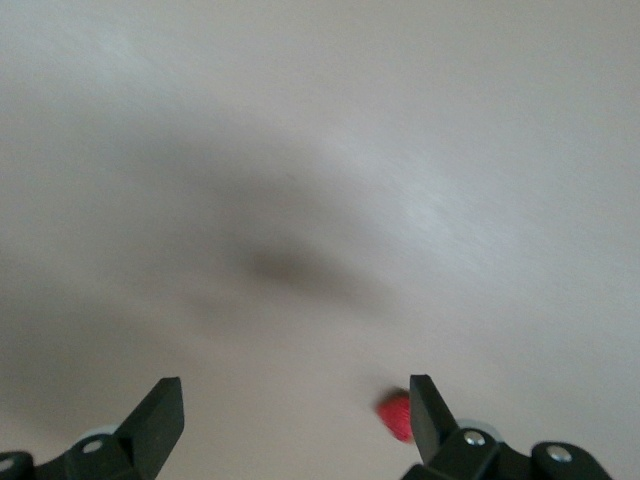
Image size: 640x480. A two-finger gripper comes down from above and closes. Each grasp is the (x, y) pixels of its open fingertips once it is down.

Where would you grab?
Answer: [[366, 423], [420, 418]]

